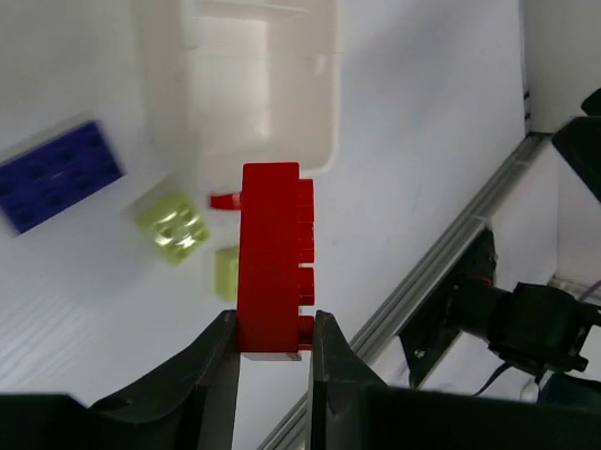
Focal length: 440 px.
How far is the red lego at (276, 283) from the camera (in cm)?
14.4
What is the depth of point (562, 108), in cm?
57.6
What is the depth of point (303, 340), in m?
0.114
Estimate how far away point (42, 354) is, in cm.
24.7
